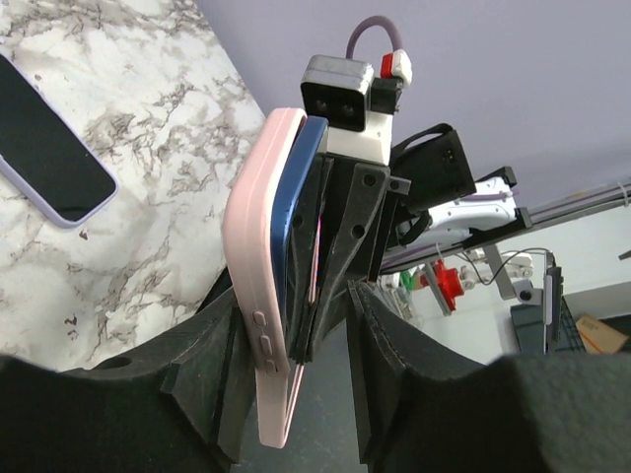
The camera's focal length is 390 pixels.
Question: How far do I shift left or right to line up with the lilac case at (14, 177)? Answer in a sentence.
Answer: Compared with the fingertips, the lilac case at (14, 177) sits off to the side by 237 millimetres to the left.

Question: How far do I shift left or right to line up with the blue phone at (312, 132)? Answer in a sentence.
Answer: Compared with the fingertips, the blue phone at (312, 132) sits off to the side by 4 millimetres to the right.

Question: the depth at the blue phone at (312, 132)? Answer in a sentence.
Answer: The blue phone at (312, 132) has a depth from the camera of 131 millimetres.

